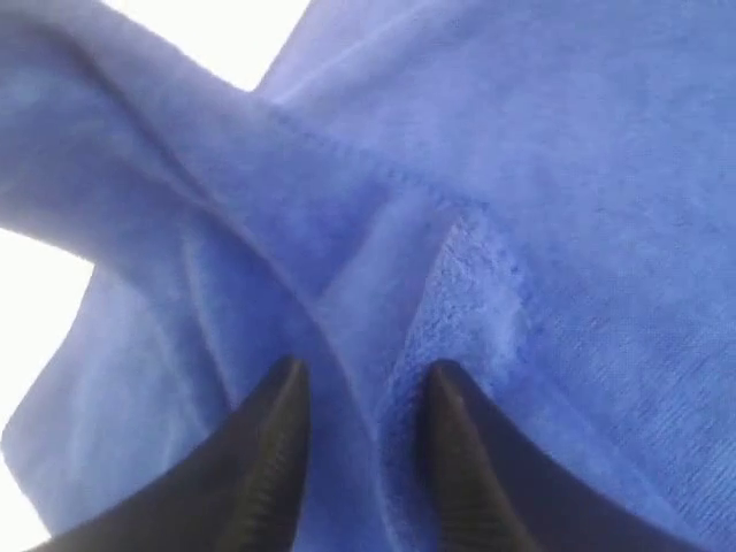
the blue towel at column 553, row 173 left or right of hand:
right
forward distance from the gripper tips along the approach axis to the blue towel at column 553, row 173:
0.035 m
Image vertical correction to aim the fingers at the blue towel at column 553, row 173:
up
